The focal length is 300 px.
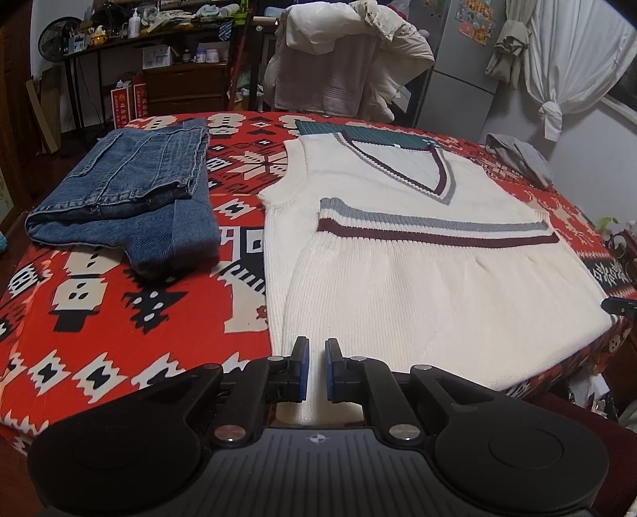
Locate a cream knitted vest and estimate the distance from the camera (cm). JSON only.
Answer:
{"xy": [418, 286], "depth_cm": 21.7}

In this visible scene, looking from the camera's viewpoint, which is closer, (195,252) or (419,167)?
(195,252)

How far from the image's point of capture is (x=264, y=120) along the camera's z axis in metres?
0.470

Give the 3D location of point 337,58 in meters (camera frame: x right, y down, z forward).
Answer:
(0.060, -0.707, 0.766)

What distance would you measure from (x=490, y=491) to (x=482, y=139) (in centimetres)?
219.2

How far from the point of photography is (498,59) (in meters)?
1.129

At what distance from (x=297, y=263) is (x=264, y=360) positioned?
0.391 feet

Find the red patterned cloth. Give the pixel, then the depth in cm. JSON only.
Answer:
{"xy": [120, 338], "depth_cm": 15.7}

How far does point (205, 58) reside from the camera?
122.9 cm

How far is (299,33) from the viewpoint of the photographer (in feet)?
2.135

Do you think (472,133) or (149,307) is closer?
(149,307)

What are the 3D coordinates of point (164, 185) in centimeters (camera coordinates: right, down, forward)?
(-13.1, -7.9, 22.0)

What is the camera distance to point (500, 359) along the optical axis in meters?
0.183

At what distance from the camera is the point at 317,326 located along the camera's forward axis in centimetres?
18.0

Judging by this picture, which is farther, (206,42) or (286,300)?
(206,42)

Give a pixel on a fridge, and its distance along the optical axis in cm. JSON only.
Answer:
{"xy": [458, 83], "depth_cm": 133.2}

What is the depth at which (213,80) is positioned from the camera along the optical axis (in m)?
1.306

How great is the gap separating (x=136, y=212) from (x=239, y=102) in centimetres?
152.3

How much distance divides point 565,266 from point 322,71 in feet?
2.946

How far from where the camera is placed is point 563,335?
0.209 meters
